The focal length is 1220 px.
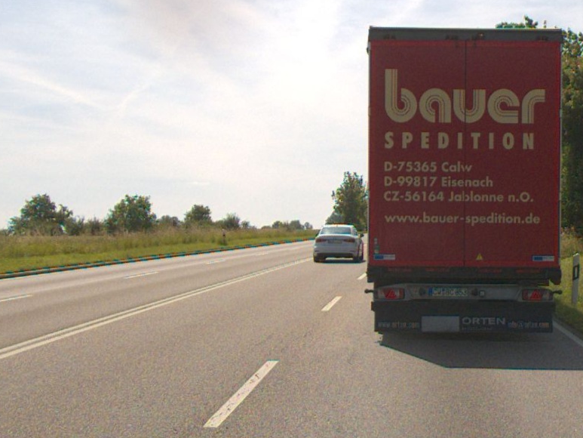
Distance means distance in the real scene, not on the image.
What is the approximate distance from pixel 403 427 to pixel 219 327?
891cm

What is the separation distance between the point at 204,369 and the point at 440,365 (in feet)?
8.20

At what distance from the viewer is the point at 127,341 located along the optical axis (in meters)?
15.8

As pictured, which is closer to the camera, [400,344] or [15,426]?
[15,426]

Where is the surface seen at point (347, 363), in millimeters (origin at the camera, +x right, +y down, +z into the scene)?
(613, 1501, 13292)

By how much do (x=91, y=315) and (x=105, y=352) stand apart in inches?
237

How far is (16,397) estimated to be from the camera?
10968mm

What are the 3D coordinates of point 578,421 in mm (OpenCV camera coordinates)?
(2243, 1515, 9403)

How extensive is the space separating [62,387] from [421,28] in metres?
6.74

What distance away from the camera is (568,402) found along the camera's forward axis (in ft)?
34.0

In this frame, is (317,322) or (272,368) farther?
(317,322)

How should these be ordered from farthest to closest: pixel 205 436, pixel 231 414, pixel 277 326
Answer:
1. pixel 277 326
2. pixel 231 414
3. pixel 205 436

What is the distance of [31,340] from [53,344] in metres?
0.55

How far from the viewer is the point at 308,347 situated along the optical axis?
49.2 feet

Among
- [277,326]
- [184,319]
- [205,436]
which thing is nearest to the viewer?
[205,436]

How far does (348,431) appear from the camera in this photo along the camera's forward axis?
8.97 metres

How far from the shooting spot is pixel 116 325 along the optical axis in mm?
18268

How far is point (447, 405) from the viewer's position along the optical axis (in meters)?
10.3

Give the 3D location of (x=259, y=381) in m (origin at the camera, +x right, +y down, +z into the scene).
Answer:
(-0.30, 1.48, 11.71)

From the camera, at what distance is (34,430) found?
920cm

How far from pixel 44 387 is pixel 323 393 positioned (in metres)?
2.57

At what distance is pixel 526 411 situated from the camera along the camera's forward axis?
979 cm

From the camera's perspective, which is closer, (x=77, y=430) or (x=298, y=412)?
(x=77, y=430)
